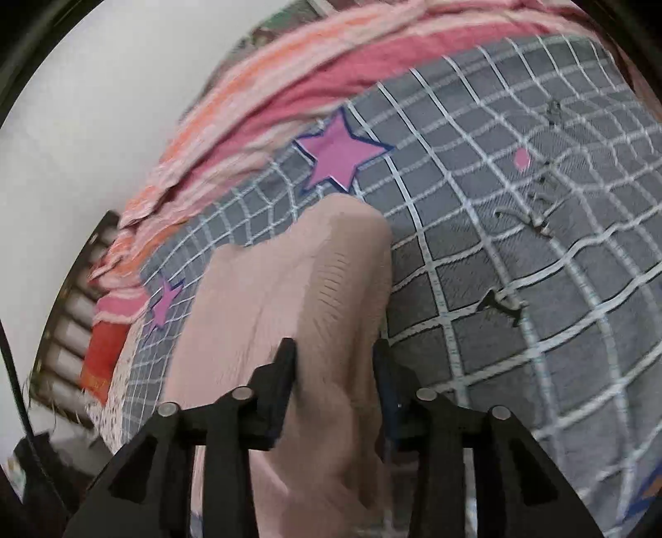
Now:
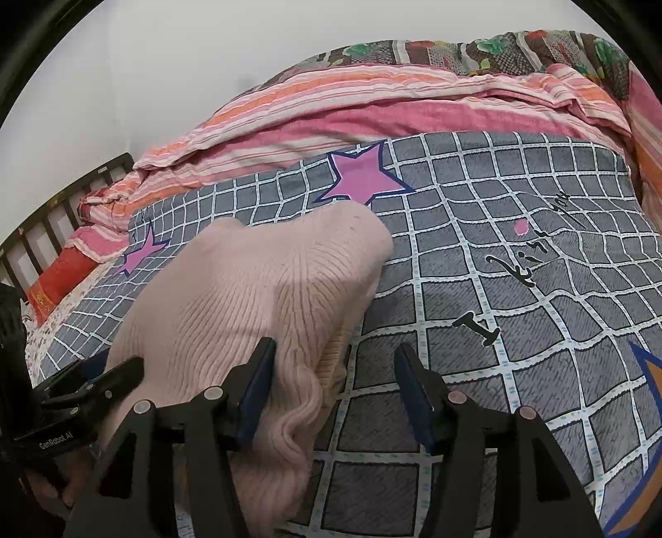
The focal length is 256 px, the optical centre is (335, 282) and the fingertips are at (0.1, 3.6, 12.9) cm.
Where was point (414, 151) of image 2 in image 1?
[379, 105]
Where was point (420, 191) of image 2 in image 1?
[402, 147]
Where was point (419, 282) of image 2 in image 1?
[432, 268]
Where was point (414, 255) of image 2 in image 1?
[419, 231]
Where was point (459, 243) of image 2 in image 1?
[462, 206]
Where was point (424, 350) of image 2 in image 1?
[453, 346]
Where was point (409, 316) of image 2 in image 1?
[431, 309]
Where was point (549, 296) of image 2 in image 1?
[571, 251]
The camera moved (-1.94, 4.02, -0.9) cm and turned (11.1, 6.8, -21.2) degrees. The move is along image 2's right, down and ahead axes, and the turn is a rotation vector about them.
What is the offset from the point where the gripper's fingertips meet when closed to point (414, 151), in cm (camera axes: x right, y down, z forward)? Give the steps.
Same point in image 1: (379, 105)
Lens distortion: too large to triangulate
Depth by eye ≈ 27.4 cm
Right of the camera ≈ 9.7 cm
Down from the camera ≈ -16.1 cm
From the fingertips = (right, down, depth) − fingertips = (9.7, -16.1, 27.4) − (0.1, 3.6, 12.9) = (9.6, -19.7, 14.5) cm
Is that point where the fingertips would close? no
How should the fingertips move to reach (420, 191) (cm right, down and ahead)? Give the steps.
Same point in image 1: (402, 147)
Lens distortion: too large to triangulate
Depth by eye ≈ 27.5 cm
Right of the camera ≈ 9.9 cm
Down from the camera ≈ -10.6 cm
From the fingertips = (right, down, depth) − fingertips = (9.9, -10.6, 27.5) − (0.1, 3.6, 12.9) = (9.8, -14.2, 14.6) cm
Is that point where the fingertips would close? no
